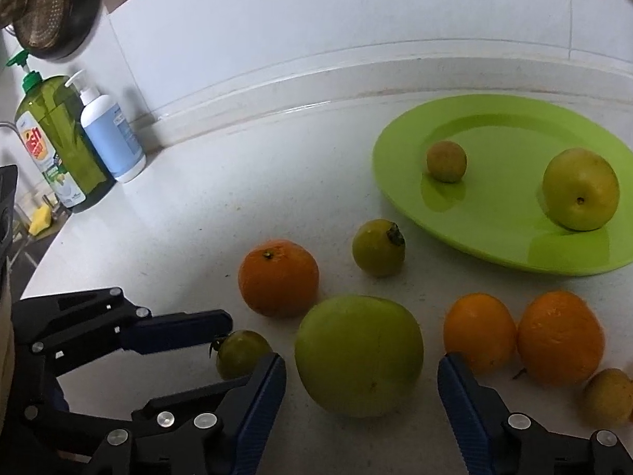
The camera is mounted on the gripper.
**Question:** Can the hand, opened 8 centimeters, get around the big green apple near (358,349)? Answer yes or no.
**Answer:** yes

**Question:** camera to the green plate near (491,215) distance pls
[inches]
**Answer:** About 7.1 inches from the camera.

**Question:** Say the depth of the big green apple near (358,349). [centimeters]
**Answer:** The big green apple near (358,349) sits about 10.2 centimeters away.

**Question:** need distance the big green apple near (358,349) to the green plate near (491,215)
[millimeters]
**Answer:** I get 125 millimeters.

